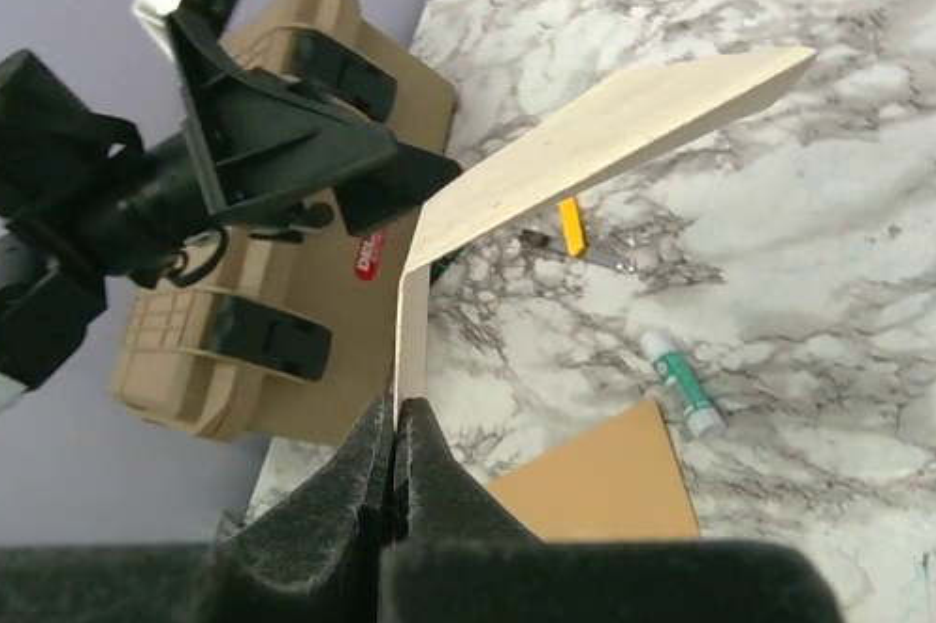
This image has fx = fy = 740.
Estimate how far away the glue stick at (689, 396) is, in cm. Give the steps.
Physical size ≈ 8.3 cm
Opposite edges: (650, 332), (714, 438)
Apparent size = √((714 - 650)² + (438 - 332)²) = 124 px
Depth = focal length × physical size / apparent size = 740 × 8.3 / 124 = 49.5 cm
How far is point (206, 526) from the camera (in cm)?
95.2
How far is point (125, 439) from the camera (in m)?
0.879
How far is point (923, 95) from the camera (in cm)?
42.4
